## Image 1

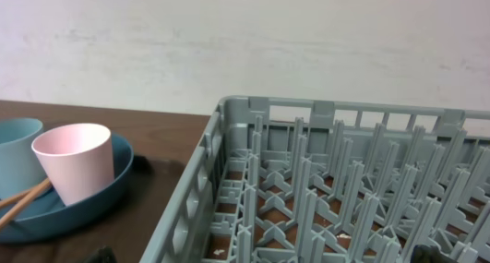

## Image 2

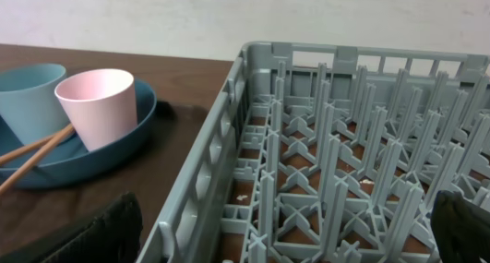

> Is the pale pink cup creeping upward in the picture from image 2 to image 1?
no
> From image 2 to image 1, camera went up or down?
up
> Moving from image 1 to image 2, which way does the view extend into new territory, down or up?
down
